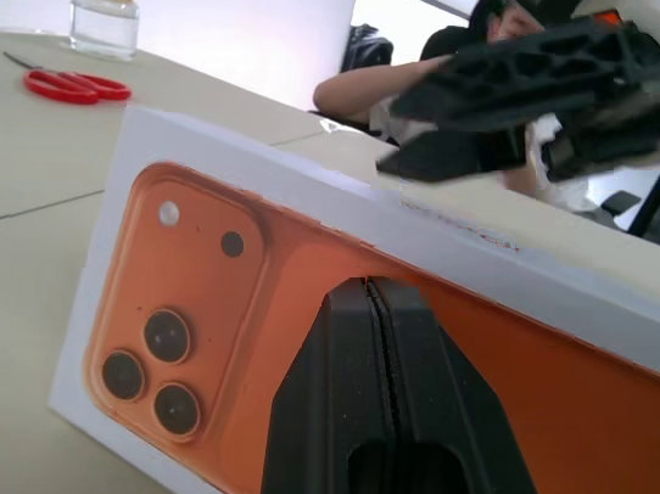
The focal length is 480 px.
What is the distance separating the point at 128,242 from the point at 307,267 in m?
0.054

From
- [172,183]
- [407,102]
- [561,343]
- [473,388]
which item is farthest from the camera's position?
[407,102]

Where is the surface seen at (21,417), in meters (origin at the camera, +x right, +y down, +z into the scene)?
(-0.094, 0.052, 0.145)

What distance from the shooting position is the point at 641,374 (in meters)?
0.103

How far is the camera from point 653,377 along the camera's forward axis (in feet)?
0.337

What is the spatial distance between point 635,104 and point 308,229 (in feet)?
0.431

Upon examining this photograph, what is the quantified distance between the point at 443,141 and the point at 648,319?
0.105 meters

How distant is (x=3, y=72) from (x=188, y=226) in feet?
1.441

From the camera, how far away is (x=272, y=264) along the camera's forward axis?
0.124 meters

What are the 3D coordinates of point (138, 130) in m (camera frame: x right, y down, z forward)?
(-0.053, -0.032, 0.133)

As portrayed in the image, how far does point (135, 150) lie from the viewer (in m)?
0.133

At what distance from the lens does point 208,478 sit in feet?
0.438

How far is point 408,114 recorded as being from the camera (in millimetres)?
177

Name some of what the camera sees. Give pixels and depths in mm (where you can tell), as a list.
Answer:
- orange phone (213, 323): 129 mm
- person (382, 78)

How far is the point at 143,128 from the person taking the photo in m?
0.132

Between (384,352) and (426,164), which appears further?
(426,164)

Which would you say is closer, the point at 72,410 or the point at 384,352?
the point at 384,352

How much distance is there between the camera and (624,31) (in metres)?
0.169
